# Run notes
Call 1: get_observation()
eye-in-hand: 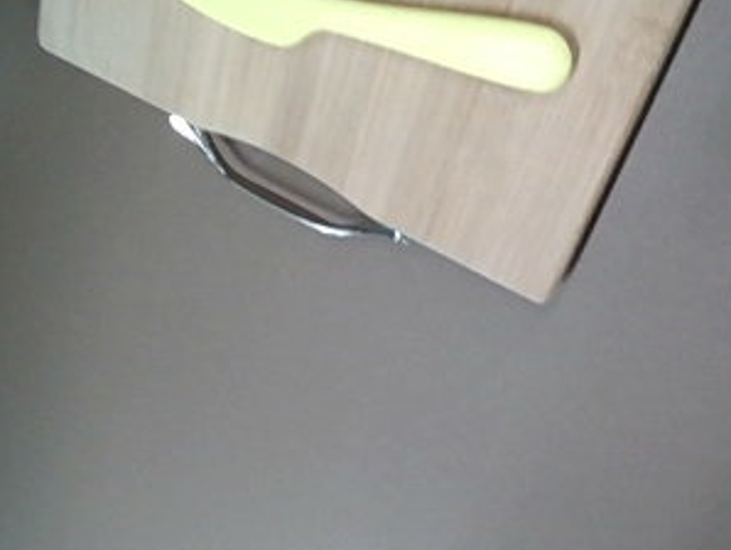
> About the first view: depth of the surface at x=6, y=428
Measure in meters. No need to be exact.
0.56 meters
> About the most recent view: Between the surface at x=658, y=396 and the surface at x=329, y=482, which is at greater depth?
The surface at x=329, y=482
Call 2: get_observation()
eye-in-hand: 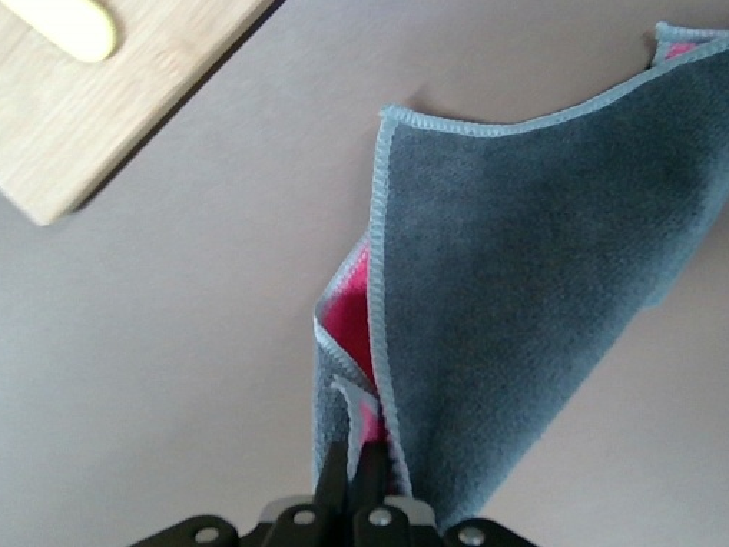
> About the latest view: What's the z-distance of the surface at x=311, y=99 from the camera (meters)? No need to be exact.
0.24 meters
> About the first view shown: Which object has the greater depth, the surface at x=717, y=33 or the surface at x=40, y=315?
The surface at x=40, y=315
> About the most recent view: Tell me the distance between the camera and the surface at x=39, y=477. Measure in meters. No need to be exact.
0.35 meters
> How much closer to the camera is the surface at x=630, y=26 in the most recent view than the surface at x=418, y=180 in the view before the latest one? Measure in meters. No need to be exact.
0.15 meters
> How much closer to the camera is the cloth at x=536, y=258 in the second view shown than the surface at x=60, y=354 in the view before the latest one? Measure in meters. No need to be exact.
0.28 meters
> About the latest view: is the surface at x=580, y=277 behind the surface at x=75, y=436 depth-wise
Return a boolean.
False
